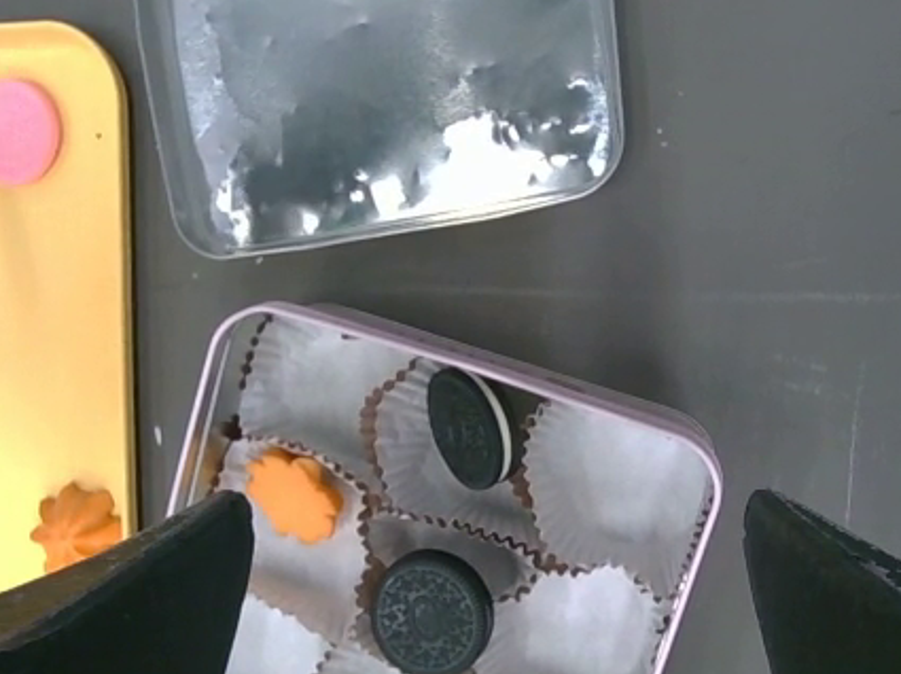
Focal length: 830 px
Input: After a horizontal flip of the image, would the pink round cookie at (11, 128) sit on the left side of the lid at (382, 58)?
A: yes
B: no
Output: B
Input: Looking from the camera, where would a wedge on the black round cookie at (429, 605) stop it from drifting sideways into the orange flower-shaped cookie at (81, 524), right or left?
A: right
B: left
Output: B
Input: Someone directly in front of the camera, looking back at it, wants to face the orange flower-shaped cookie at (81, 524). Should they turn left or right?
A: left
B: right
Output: B
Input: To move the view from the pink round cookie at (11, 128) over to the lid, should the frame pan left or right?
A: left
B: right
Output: B
